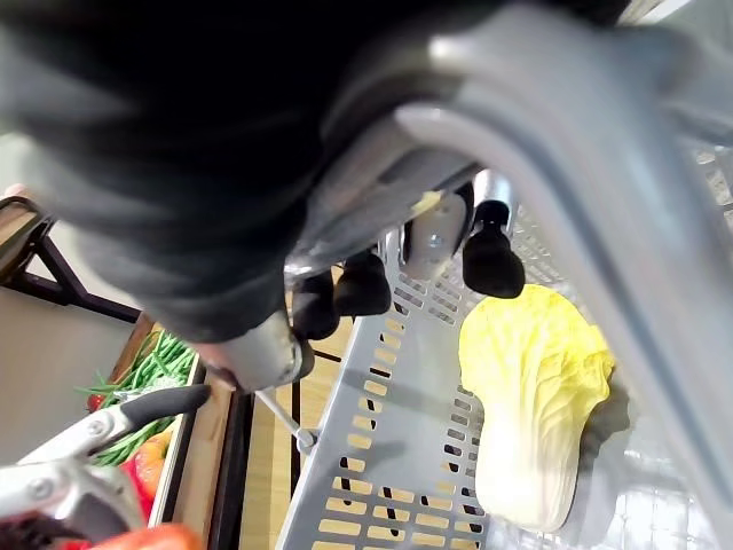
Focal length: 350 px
<question>So how far away from us is the handle at (619,182) in this picture? Give it in mm. A rough figure will do.</question>
<answer>50 mm</answer>
<question>what depth is the spot at pixel (491,321) at
Give it in mm. A rough figure will do.</question>
<answer>266 mm</answer>
<question>How far away does the spot at pixel (679,380) sit from the point where this was shot? Give it in mm. A rough figure will do.</question>
<answer>56 mm</answer>
<question>Which sits further from the lens, the spot at pixel (519,384) or the spot at pixel (528,133)?</question>
<answer>the spot at pixel (519,384)</answer>
<question>What's the distance from my viewpoint to the spot at pixel (457,395)? Give it in mm. A rough figure will do.</question>
<answer>297 mm</answer>
